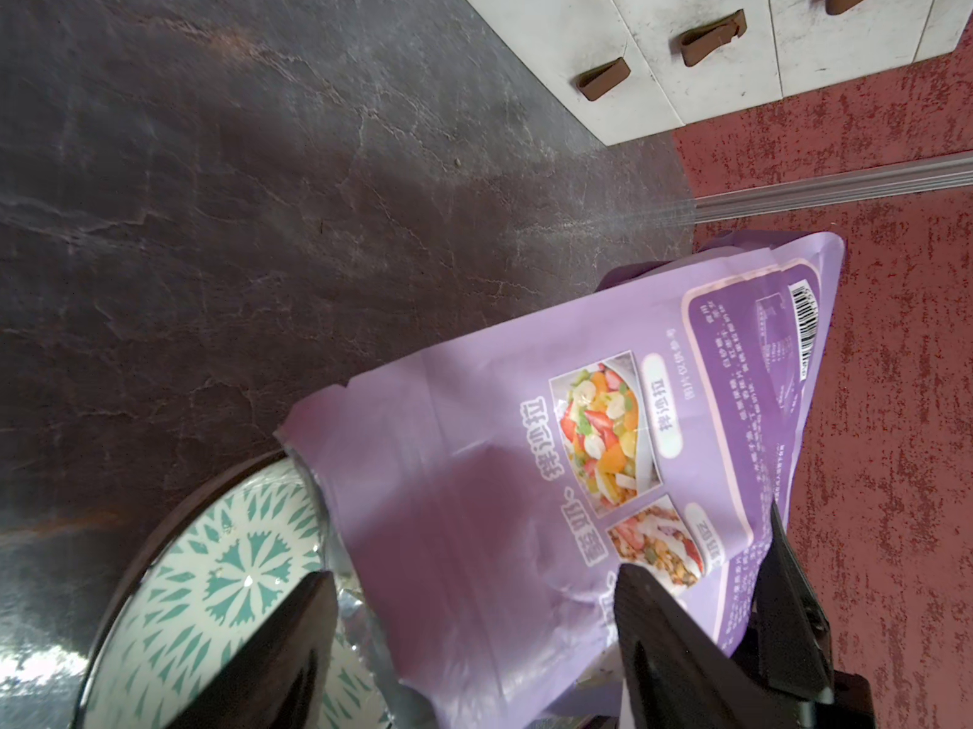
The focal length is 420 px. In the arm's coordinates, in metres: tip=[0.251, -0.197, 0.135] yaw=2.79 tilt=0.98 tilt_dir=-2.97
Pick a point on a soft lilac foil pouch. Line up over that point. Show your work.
Soft lilac foil pouch: at (457, 473)
Spot straight below the gripper: (448, 576)
Gap right in the image ≈ 0.009 m
Gap up in the image ≈ 0.020 m
Image right, in the arm's axes = (cos(yaw), sin(yaw)) = (cos(2.79), sin(2.79)) = (-0.939, 0.344)
Image up, in the arm's axes = (-sin(yaw), cos(yaw)) = (-0.344, -0.939)
Move = gap right × image right + gap up × image up = 0.009 × (-0.939, 0.344) + 0.020 × (-0.344, -0.939) = (-0.015, -0.016) m
Goal = tip + move = (0.251, -0.197) + (-0.015, -0.016) = (0.236, -0.213) m
Length of the move = √((-0.015)² + (-0.016)²) = 0.022 m
Lined up before moving (within 0.02 m)? 0.022 ≥ 0.02, so no
